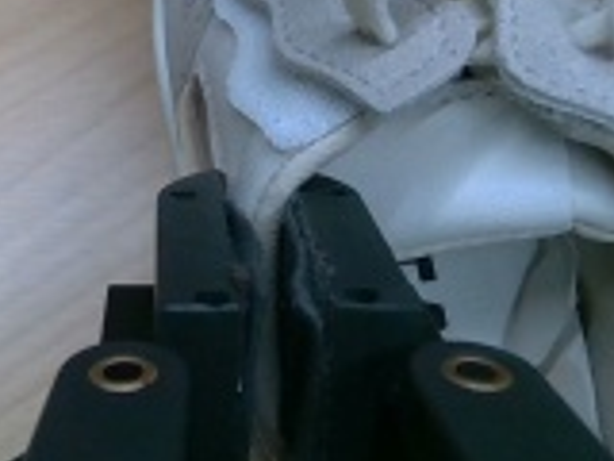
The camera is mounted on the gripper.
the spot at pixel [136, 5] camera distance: 21.7 centimetres.
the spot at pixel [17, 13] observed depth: 21.0 centimetres.
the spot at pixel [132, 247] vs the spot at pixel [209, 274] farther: The spot at pixel [132, 247].
